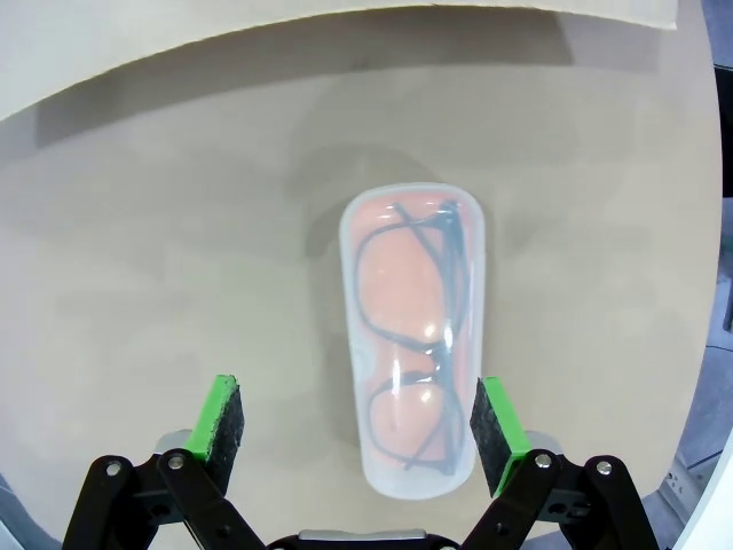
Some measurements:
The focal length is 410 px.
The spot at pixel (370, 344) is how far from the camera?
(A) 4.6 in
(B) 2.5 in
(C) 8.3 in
C
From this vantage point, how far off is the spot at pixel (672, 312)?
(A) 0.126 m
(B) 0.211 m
B
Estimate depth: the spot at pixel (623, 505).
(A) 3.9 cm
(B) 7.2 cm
B
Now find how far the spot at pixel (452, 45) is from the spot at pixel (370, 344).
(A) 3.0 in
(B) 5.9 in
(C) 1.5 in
B
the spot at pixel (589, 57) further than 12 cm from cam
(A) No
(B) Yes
B
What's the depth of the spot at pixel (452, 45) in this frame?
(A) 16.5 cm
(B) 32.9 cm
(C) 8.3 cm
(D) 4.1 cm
A
